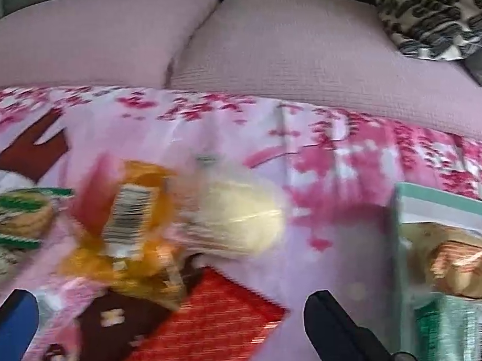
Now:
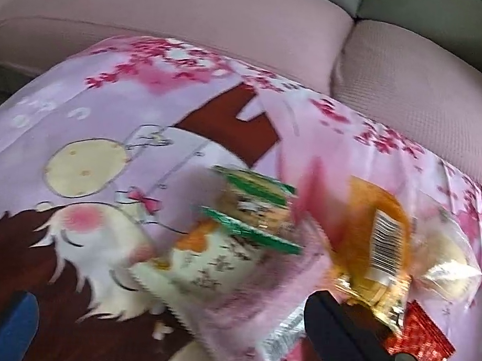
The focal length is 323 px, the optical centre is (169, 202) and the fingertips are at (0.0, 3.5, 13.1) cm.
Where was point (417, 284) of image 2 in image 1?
[192, 246]
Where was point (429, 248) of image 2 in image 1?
[199, 203]
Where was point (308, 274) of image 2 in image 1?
[41, 264]
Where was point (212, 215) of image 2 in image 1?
out of view
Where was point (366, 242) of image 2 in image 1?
[104, 219]
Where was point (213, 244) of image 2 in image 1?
out of view
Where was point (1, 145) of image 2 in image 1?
out of view
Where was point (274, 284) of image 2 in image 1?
[12, 279]
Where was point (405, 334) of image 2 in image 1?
[194, 304]
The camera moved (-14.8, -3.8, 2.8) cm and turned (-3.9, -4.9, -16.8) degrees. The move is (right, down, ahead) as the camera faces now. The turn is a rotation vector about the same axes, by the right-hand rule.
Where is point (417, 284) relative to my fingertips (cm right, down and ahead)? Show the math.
In image 1: (192, 246)
Lens distortion: too large to triangulate
Estimated depth ≈ 16.5 cm
Right of the camera ≈ 16.8 cm
Down from the camera ≈ 5.5 cm
Offset = (right, down, depth) - fingertips = (16.8, 5.5, 16.5) - (0.0, 3.5, 13.1) = (16.8, 2.0, 3.4) cm
Between the fingers? no
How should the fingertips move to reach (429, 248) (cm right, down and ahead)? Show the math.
In image 1: (199, 203)
Lens distortion: too large to triangulate
Estimated depth ≈ 16.3 cm
Right of the camera ≈ 17.5 cm
Down from the camera ≈ 3.1 cm
Offset = (right, down, depth) - fingertips = (17.5, 3.1, 16.3) - (0.0, 3.5, 13.1) = (17.5, -0.4, 3.2) cm
Between the fingers? no
